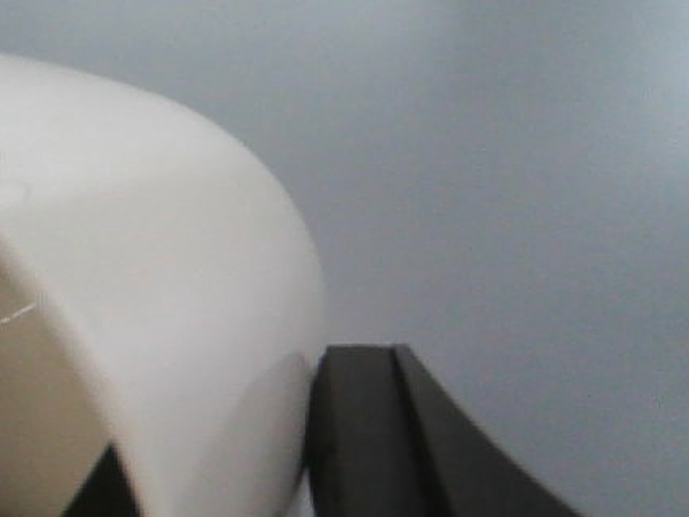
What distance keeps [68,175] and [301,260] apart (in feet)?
0.15

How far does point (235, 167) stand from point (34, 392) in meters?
0.07

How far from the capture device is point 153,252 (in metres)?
0.09

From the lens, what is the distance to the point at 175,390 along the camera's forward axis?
0.263 ft

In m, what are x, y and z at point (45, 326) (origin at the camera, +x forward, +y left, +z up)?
(0.159, 0.060, -0.014)

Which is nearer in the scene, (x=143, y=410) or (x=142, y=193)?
(x=143, y=410)

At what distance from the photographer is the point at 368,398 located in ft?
0.35

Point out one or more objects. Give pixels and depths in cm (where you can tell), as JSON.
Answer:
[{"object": "floor", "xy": [535, 71]}, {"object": "white bin", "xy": [87, 199], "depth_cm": 8.6}]

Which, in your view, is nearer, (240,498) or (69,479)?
(240,498)

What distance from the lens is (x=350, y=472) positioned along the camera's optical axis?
93 mm

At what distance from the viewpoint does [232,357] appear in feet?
0.30

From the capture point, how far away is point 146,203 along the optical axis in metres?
0.09

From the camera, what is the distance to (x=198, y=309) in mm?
89

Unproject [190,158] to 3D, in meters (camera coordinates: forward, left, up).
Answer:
(0.116, 0.023, 0.015)

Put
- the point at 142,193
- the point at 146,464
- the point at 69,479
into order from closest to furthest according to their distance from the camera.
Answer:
the point at 146,464 < the point at 142,193 < the point at 69,479

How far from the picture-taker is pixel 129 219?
8.8 cm

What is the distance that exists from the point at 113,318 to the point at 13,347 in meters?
0.10

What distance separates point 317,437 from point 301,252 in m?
0.04
